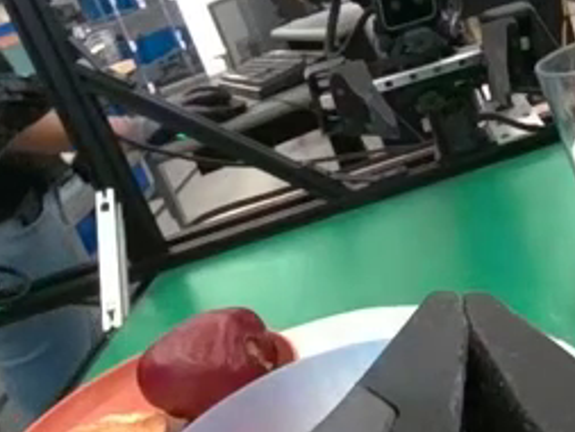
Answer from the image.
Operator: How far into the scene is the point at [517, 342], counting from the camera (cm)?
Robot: about 8.4 centimetres
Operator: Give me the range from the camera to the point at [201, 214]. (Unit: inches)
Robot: about 35.1 inches
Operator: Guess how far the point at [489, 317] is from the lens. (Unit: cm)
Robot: about 9.0 centimetres
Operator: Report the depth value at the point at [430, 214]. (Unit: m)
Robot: about 0.675 metres
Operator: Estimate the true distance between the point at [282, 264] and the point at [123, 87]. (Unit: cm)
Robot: about 25.1 centimetres
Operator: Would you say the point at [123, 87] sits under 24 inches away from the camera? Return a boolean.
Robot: false
